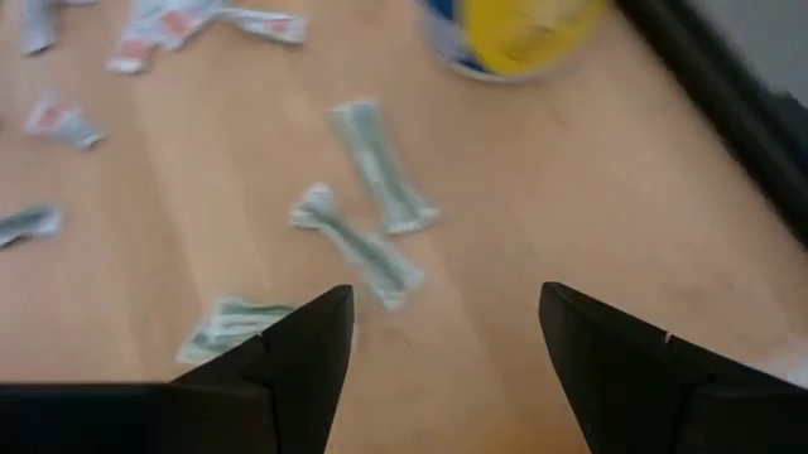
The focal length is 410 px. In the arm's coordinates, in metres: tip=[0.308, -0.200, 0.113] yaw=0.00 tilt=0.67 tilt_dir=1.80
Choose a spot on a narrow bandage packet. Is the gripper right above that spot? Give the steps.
Narrow bandage packet: pixel (394, 276)
Where the gripper would land: (464, 323)
Gap right in the picture ≈ -0.037 m
Gap up in the picture ≈ 0.026 m
Picture right, in the arm's axes = (cos(yaw), sin(yaw)) = (cos(0.00), sin(0.00)) = (1.000, 0.000)
Picture up, in the arm's axes = (-sin(yaw), cos(yaw)) = (0.000, 1.000)
Move = gap right × picture right + gap up × picture up = -0.037 × (1.000, 0.000) + 0.026 × (0.000, 1.000) = (-0.037, 0.026) m
New position = tip + move = (0.308, -0.200) + (-0.037, 0.026) = (0.271, -0.174) m
Distance to move = √((-0.037)² + 0.026²) = 0.045 m
Lined up (within 0.02 m)? 0.045 ≥ 0.02, so no
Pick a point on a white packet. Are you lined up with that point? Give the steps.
White packet: pixel (57, 121)
Where the gripper would land: (464, 323)
Gap right in the picture ≈ -0.291 m
Gap up in the picture ≈ 0.146 m
Picture right, in the arm's axes = (cos(yaw), sin(yaw)) = (cos(0.00), sin(0.00)) = (1.000, 0.000)
Picture up, in the arm's axes = (-sin(yaw), cos(yaw)) = (0.000, 1.000)
Move = gap right × picture right + gap up × picture up = -0.291 × (1.000, 0.000) + 0.146 × (0.000, 1.000) = (-0.291, 0.146) m
New position = tip + move = (0.308, -0.200) + (-0.291, 0.146) = (0.017, -0.054) m
Distance to move = √((-0.291)² + 0.146²) = 0.326 m
Lined up (within 0.02 m)? 0.326 ≥ 0.02, so no
